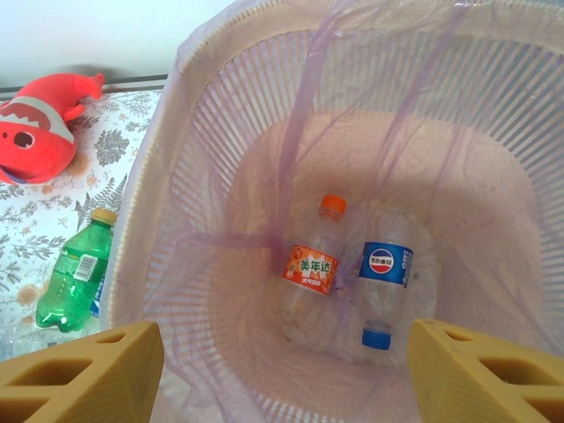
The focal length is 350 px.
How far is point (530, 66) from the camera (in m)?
0.19
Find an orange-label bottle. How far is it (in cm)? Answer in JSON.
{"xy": [310, 268], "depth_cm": 38.1}
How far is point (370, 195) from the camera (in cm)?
40.9
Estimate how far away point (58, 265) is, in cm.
43.3
